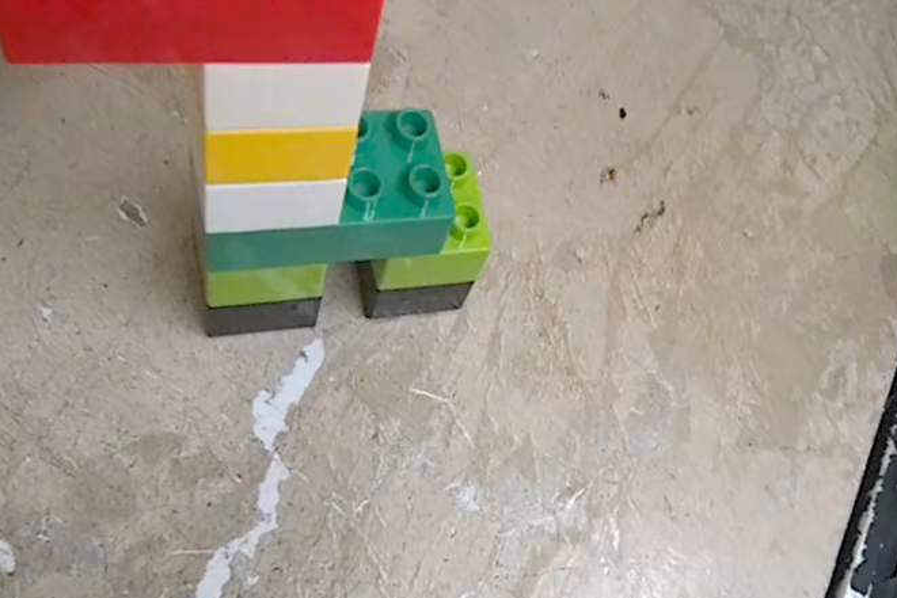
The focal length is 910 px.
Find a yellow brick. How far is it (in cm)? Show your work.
Position in the image: (285, 153)
Opposite edges: (204, 160), (355, 152)
Apparent span = sqrt((355 - 204)**2 + (160 - 152)**2) = 151 px
Real span ~ 3.1 cm
Depth = focal length * real span / apparent span = 910 * 3.1 / 151 = 18.7 cm
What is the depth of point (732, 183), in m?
0.353
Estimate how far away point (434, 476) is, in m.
0.280
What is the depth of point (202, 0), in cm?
15.0
